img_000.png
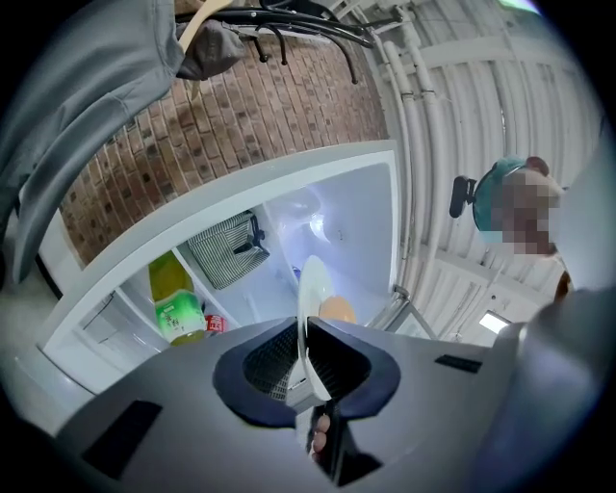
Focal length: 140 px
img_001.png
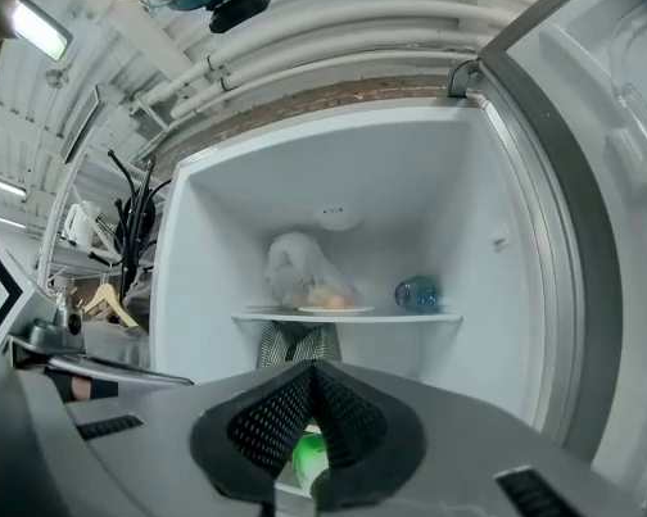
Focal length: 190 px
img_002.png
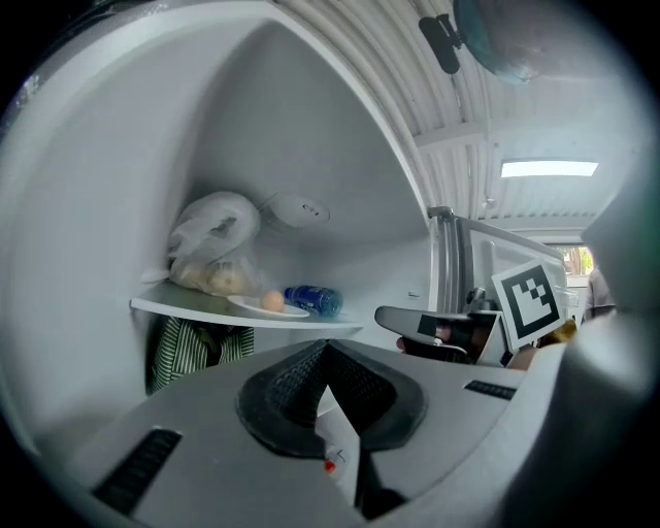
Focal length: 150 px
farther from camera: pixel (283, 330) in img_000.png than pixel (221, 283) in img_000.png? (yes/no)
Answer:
no
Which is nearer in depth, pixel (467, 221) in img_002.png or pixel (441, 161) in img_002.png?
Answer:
Pixel (467, 221) in img_002.png, it seems.
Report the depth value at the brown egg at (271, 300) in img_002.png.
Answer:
It's 276 millimetres away.
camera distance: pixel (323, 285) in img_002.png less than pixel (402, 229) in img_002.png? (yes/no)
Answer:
no
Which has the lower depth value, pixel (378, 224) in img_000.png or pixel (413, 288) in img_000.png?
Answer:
Going with pixel (378, 224) in img_000.png.
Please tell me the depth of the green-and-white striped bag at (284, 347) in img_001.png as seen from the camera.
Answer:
Maybe 377 millimetres.
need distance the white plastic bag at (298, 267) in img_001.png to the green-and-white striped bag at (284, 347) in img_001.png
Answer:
It comes to 177 millimetres.
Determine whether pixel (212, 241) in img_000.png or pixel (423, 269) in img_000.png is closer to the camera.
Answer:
Pixel (212, 241) in img_000.png is in front.
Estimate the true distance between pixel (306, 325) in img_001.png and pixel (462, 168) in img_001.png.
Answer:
About 396 millimetres.
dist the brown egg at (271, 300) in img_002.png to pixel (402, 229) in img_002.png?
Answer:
Estimated: 302 millimetres.
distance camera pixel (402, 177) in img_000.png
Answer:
Somewhere near 1084 millimetres.
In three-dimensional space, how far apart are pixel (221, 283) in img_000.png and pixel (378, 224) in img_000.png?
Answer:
~423 millimetres
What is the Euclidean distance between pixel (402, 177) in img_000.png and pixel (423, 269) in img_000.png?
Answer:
I get 1055 millimetres.
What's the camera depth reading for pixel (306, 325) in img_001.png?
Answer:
Around 404 millimetres.
